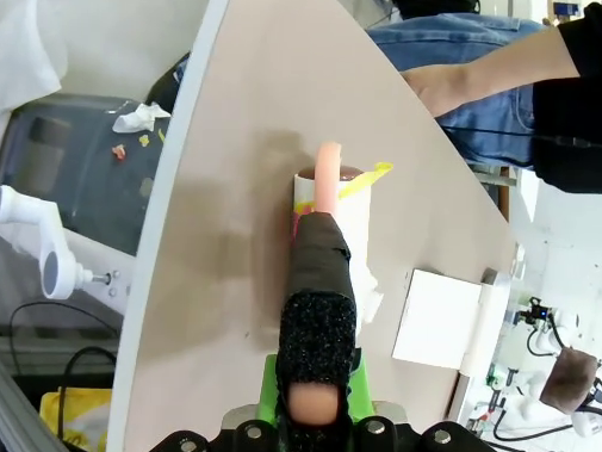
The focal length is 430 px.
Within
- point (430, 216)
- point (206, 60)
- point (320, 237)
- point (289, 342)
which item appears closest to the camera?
point (289, 342)

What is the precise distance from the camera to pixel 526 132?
2.073 feet

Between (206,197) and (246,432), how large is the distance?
0.450 ft

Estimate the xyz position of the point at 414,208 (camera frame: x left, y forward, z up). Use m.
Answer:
(-0.117, 0.438, 0.019)

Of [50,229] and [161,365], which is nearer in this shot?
[161,365]

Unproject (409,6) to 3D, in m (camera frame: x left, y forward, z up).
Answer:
(-0.573, 2.016, 1.141)

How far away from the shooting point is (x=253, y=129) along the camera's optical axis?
23.0 cm

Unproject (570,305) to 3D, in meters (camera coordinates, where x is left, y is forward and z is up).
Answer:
(-2.288, 3.139, -0.652)

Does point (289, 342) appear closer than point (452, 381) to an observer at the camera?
Yes

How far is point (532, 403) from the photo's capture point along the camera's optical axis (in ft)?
5.978

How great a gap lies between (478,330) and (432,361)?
0.063 meters

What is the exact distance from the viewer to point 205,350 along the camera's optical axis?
226 millimetres

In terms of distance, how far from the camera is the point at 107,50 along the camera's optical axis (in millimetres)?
964

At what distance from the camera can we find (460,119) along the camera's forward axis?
26.84 inches

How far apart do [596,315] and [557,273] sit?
513 millimetres

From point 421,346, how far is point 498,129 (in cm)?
40.4

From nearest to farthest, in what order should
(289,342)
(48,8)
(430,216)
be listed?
(289,342)
(430,216)
(48,8)

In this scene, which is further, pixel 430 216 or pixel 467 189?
pixel 467 189

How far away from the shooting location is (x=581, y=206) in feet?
10.600

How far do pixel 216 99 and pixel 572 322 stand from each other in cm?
225.5

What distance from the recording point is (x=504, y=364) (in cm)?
298.4

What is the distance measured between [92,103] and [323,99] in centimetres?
57.2

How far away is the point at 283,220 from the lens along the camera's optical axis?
0.264m
